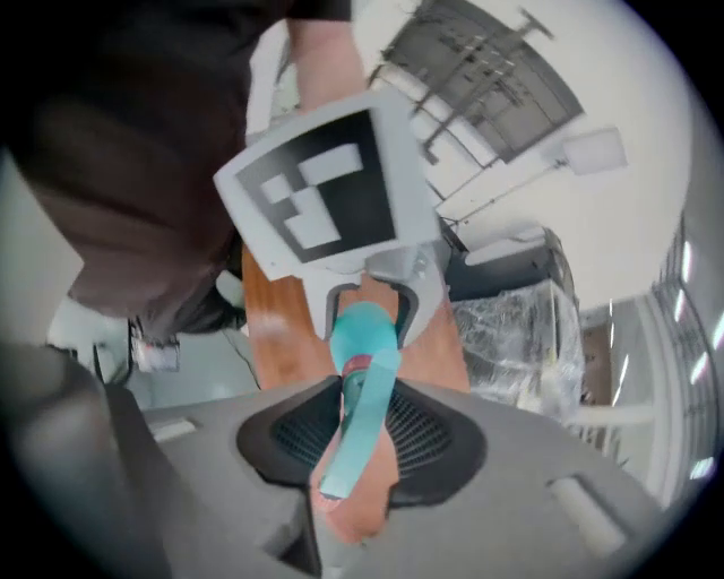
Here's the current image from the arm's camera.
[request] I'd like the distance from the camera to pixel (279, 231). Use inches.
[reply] 3.3 inches.
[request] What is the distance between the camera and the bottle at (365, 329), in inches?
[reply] 6.0 inches.
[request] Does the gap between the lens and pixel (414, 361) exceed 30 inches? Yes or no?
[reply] No.
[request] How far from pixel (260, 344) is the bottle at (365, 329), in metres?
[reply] 0.271 metres.
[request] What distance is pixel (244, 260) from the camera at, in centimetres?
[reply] 33.4 centimetres.
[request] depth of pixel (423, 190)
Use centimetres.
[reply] 6.5 centimetres.
